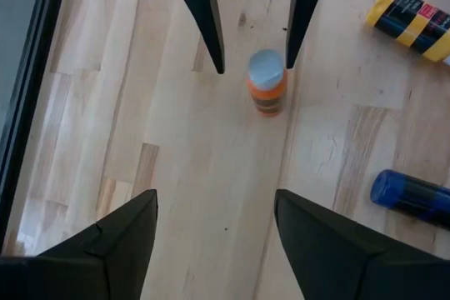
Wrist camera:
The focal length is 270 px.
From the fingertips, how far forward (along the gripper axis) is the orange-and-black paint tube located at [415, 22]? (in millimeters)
165mm
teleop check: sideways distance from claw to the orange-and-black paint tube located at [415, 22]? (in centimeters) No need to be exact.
19cm right
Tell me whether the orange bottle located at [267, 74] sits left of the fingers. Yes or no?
no
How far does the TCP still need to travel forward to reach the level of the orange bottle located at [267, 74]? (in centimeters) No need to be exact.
11cm
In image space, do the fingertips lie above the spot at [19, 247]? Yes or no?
yes
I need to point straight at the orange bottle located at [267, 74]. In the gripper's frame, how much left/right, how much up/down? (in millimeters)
45mm right, 41mm up
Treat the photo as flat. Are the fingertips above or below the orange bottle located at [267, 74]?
below
